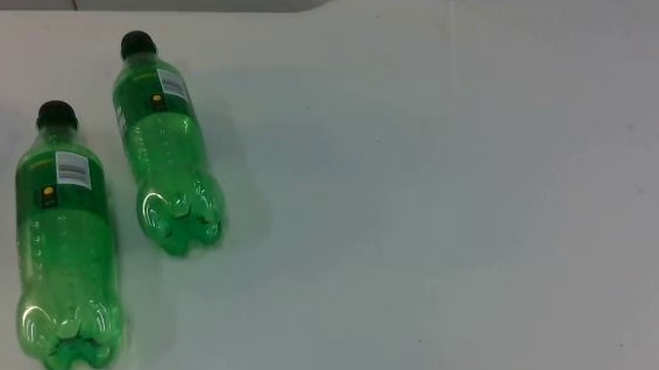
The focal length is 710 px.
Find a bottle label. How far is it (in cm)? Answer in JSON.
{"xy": [55, 179], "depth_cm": 48.4}
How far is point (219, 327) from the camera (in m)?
0.475
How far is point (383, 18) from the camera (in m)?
0.704
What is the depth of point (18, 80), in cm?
66.3
